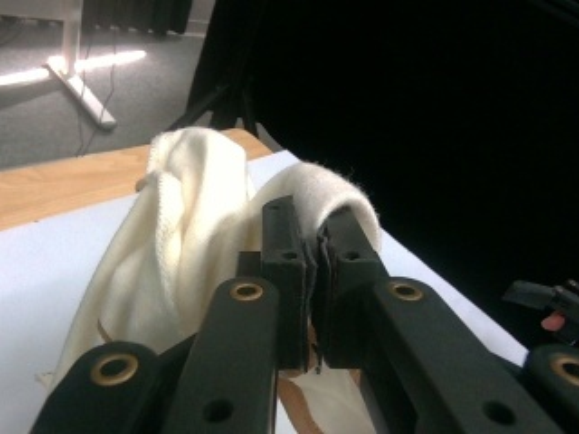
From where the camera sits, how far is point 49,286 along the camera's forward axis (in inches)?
12.26

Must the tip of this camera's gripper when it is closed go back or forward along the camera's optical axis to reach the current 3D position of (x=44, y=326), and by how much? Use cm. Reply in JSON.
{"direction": "forward", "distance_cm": 17.3}

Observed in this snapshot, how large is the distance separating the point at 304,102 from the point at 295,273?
125.6 cm

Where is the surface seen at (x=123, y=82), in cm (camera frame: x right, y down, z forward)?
(-77.9, -63.3, 179.6)

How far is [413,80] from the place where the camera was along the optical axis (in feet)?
3.253

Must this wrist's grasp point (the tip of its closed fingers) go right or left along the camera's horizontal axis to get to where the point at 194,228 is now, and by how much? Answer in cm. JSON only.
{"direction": "left", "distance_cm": 3.2}

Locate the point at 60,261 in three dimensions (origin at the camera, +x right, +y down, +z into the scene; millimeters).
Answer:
(-201, 39, 333)

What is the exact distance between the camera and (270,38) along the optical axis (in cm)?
132.2

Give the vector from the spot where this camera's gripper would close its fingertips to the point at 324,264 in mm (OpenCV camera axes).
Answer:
(5, 3, -28)

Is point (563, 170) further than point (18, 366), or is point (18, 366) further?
point (563, 170)

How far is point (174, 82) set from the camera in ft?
6.569

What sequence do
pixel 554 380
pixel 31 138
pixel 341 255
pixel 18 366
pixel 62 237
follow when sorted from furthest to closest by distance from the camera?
pixel 31 138, pixel 62 237, pixel 18 366, pixel 341 255, pixel 554 380

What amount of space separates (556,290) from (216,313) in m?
0.413

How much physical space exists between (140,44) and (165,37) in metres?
0.275

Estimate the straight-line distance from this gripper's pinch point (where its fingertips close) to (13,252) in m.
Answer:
0.315

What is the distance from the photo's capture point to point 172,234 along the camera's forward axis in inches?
4.77

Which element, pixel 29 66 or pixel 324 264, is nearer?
pixel 324 264

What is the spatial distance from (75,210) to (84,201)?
0.041 metres

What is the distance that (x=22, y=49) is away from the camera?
1641 millimetres

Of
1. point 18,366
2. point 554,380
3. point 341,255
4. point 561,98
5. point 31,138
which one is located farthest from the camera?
point 31,138

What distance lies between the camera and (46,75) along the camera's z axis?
5.172ft

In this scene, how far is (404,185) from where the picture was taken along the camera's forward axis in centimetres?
106.1

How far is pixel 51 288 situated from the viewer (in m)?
0.312

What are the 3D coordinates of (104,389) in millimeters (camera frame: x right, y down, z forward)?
(-25, 23, 51)

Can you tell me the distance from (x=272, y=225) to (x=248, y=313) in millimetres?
33

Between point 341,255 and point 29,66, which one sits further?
point 29,66

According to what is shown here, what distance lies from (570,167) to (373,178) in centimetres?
45.3
